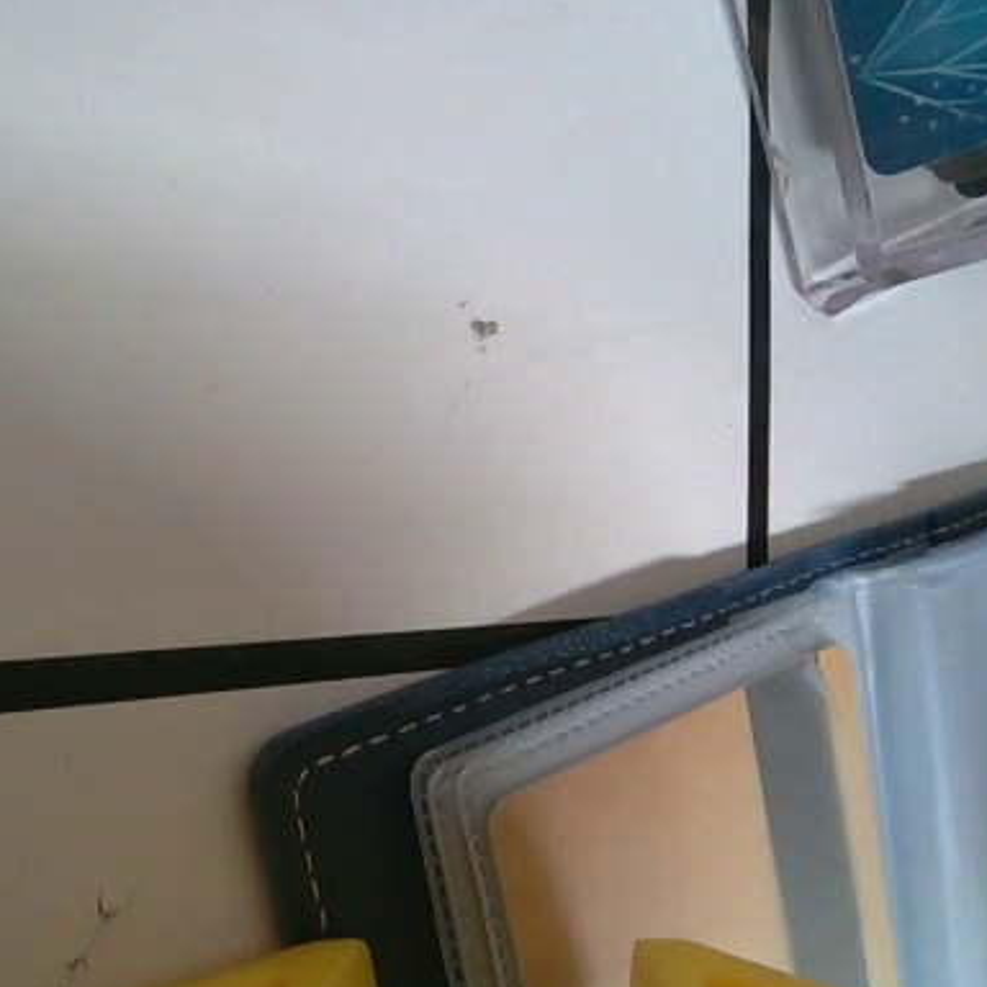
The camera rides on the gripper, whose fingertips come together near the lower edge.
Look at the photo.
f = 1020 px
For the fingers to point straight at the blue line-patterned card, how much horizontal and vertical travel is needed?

2 inches right and 3 inches up should do it.

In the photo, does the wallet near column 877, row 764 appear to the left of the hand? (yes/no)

no

